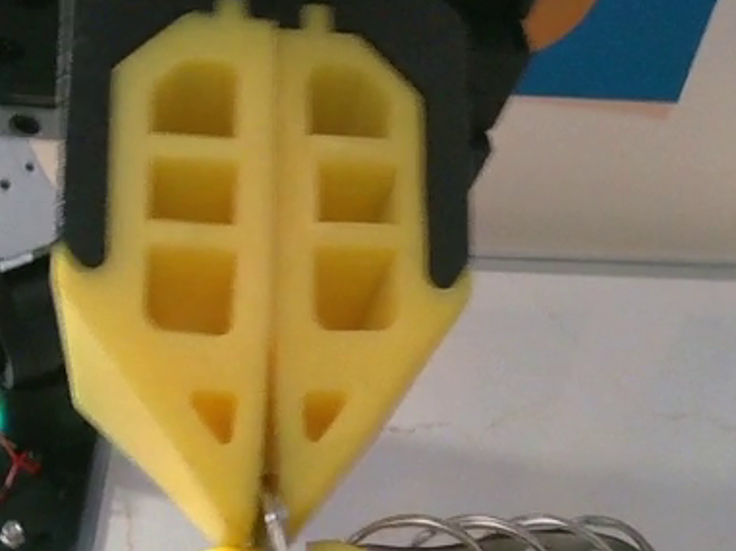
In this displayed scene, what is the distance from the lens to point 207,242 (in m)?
0.086

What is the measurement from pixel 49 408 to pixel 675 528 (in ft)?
1.304

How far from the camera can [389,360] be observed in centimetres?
9.1

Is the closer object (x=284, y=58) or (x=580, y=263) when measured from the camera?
(x=284, y=58)

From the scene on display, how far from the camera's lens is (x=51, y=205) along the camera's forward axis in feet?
1.308

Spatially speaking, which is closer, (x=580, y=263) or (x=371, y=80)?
(x=371, y=80)

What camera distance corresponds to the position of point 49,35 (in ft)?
0.384

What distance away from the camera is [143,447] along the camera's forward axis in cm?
8.9

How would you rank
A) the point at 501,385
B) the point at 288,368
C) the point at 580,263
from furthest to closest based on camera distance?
the point at 580,263
the point at 501,385
the point at 288,368

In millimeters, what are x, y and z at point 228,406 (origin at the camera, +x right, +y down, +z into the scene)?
(-16, 15, 84)

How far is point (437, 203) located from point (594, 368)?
0.557 meters

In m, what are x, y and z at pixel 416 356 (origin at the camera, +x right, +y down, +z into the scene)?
(0.006, 0.010, 0.093)

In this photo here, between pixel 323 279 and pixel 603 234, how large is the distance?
2.609ft

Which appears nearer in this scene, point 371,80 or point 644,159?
point 371,80

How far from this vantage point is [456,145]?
0.101 m

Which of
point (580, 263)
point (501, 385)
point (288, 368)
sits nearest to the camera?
point (288, 368)

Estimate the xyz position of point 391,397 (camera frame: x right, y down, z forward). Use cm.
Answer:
(0.3, 1.5, 9.1)

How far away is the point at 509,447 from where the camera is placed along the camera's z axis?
53.6 cm

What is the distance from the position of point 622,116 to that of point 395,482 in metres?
0.454

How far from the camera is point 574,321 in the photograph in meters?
0.672

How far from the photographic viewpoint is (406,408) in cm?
55.3

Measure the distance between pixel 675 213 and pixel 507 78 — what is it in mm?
757

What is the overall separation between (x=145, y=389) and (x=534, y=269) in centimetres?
69.8
